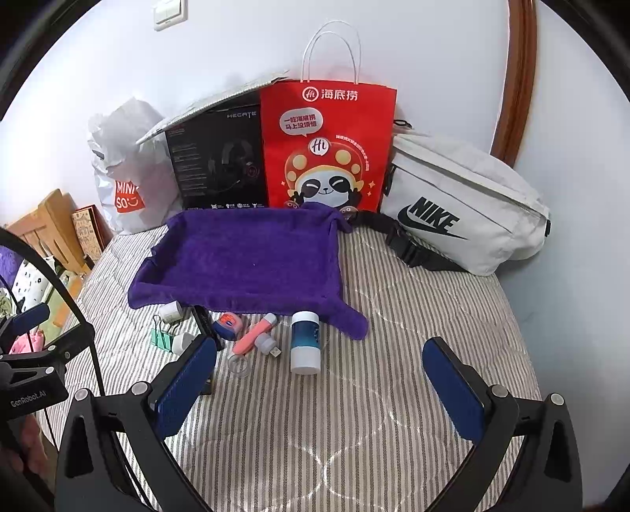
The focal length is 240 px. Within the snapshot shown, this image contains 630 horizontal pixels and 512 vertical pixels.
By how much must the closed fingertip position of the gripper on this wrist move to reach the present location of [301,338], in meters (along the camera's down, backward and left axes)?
(0.048, -0.150, 0.023)

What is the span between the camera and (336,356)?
0.296 m

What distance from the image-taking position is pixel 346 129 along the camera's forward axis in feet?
1.204

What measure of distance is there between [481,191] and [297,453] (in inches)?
17.78

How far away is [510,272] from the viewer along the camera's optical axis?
0.465 metres

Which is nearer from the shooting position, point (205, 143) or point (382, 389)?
point (382, 389)

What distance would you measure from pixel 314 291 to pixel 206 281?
179 mm

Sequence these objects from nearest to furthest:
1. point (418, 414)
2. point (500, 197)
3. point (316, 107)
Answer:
1. point (418, 414)
2. point (500, 197)
3. point (316, 107)

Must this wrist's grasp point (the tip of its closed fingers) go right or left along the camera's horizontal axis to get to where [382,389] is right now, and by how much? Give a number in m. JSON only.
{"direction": "right", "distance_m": 0.076}

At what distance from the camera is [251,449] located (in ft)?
0.683

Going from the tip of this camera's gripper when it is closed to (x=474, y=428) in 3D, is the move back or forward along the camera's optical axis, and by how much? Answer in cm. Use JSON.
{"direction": "back", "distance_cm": 7.4}

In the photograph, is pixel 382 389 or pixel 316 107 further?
pixel 316 107

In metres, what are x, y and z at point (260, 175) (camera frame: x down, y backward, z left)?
(-0.184, -0.446, 0.118)

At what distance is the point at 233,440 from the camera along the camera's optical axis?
21.4 centimetres

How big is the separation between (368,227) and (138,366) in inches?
19.13

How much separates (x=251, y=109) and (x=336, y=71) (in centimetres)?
18.5

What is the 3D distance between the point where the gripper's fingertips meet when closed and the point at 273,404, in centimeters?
18.3

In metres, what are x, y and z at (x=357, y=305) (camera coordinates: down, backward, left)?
(0.055, -0.353, -0.055)

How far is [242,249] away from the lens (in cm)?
42.2

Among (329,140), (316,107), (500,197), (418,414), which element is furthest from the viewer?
(329,140)

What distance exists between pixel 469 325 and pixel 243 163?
19.53 inches

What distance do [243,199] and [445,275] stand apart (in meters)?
0.431

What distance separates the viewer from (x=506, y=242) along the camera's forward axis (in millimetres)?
316

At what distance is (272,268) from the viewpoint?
1.287 feet

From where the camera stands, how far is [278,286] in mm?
367

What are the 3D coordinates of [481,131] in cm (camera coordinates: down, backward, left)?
(-32.6, -41.5, -38.6)

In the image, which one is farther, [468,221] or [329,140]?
[329,140]
